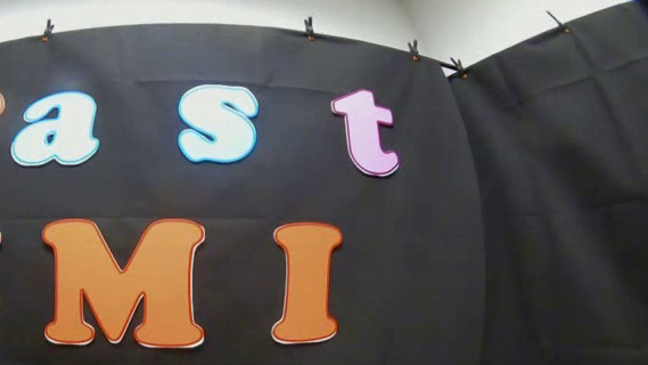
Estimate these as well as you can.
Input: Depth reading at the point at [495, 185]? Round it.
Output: 101 cm
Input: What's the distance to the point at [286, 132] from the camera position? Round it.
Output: 89 cm
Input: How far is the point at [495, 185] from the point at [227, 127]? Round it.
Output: 75 cm
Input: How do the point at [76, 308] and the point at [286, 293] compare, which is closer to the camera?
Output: the point at [76, 308]
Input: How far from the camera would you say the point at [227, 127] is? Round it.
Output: 85 cm
